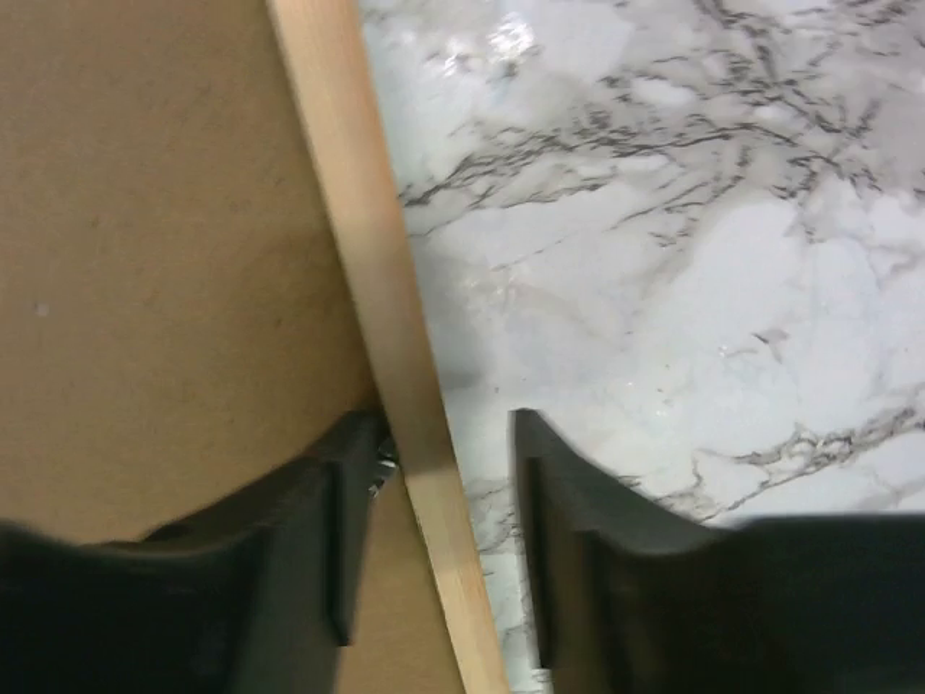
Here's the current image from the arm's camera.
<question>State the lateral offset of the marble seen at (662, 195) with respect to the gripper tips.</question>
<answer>Just about 6.2 cm to the right.</answer>
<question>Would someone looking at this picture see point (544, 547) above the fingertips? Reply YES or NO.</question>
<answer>NO.</answer>
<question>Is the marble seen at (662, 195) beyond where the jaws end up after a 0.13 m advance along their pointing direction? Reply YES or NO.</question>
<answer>NO.</answer>
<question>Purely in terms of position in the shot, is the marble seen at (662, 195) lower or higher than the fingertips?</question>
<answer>The marble seen at (662, 195) is higher in the shot.</answer>
